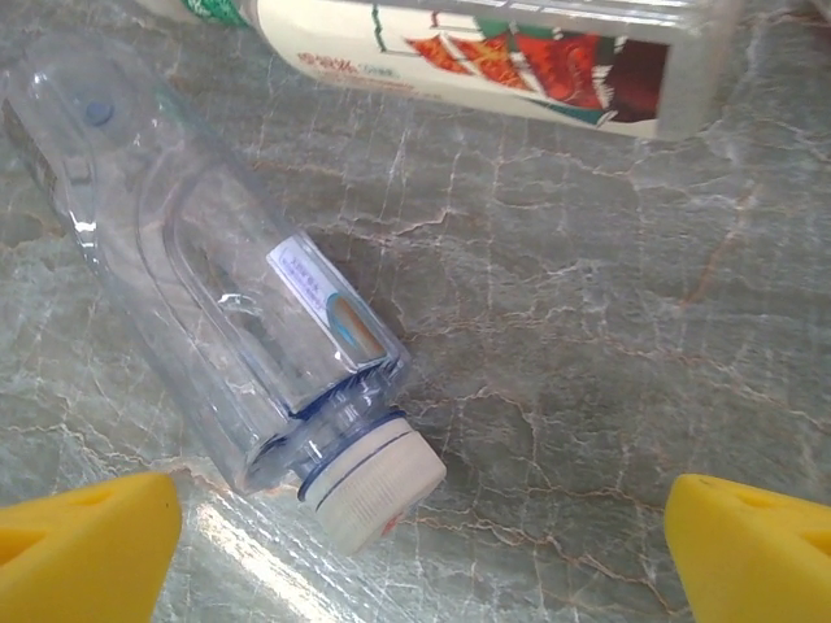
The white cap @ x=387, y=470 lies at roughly 113mm from the camera.
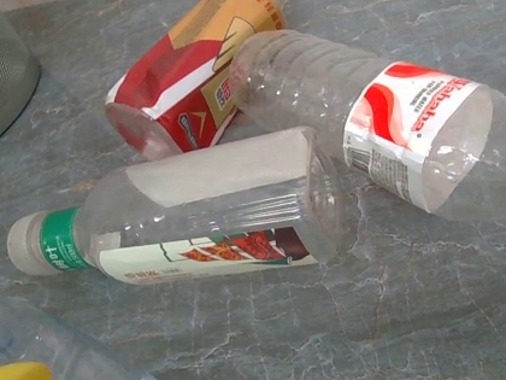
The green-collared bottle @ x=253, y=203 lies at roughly 218mm from the camera.
